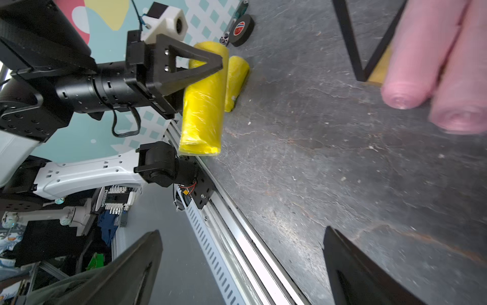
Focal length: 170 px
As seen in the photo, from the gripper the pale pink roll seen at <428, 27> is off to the right.
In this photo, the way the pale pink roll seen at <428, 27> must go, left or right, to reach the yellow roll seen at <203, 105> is left.
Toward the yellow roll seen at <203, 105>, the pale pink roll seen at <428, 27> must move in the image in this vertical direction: down.
